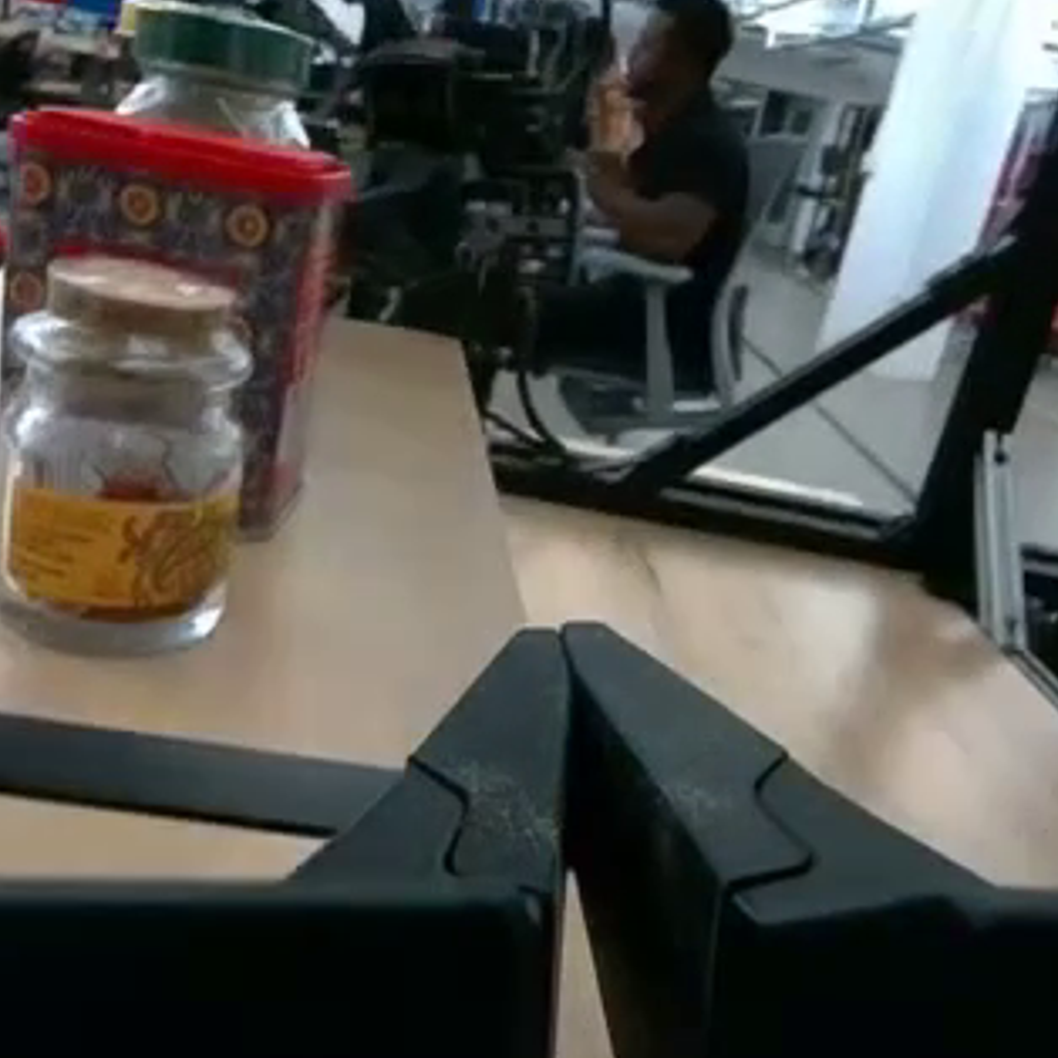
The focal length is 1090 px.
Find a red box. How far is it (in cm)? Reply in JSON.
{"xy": [193, 200], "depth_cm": 17.2}
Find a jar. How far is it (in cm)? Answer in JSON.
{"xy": [116, 503], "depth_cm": 17.8}
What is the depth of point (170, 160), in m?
0.170
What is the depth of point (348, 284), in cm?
51.2
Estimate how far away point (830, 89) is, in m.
4.522
